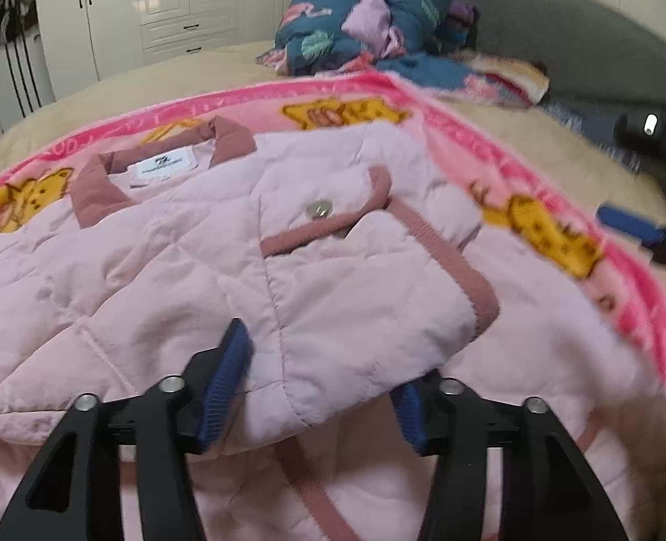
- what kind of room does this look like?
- a bedroom
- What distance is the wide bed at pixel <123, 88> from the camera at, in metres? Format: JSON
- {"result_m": 0.754}
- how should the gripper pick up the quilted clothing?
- pinch the fabric gently and lift slowly
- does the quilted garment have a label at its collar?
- yes, there's a white label at the collar.
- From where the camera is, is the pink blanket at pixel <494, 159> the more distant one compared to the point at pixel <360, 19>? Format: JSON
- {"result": false}
